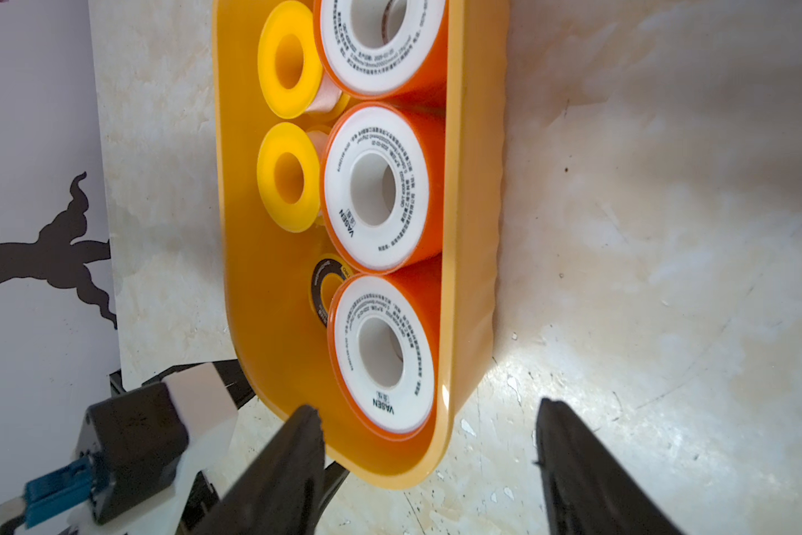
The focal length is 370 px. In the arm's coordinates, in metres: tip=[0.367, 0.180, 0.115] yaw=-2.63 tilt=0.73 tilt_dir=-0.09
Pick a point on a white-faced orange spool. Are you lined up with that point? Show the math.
White-faced orange spool: at (381, 166)
Spot straight below the gripper: (561, 314)
Error right in the picture ≈ -0.073 m
Error up in the picture ≈ 0.065 m
Picture right, in the arm's axes = (cos(yaw), sin(yaw)) = (cos(-2.63), sin(-2.63)) = (-0.872, -0.490)
Picture up, in the arm's axes = (-sin(yaw), cos(yaw)) = (0.490, -0.872)
Move = error right × picture right + error up × picture up = -0.073 × (-0.872, -0.490) + 0.065 × (0.490, -0.872) = (0.096, -0.021) m
New position = tip + move = (0.367, 0.180) + (0.096, -0.021) = (0.463, 0.159) m
Length of the move = √(0.096² + (-0.021)²) = 0.098 m
Lined up (within 0.02 m)? 0.098 ≥ 0.02, so no
